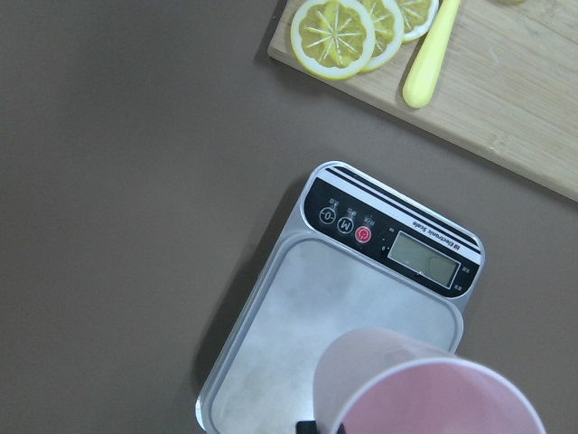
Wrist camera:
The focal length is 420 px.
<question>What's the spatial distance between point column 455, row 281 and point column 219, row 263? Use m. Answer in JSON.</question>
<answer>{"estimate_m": 0.172}</answer>
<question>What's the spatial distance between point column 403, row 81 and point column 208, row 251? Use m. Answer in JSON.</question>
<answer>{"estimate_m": 0.185}</answer>
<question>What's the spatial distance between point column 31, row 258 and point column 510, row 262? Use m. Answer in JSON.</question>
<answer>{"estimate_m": 0.356}</answer>
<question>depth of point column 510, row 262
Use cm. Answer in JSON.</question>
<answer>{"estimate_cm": 33.9}</answer>
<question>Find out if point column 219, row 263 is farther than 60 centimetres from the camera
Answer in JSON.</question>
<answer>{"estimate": false}</answer>
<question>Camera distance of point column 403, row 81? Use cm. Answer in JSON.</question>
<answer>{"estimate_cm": 30.2}</answer>
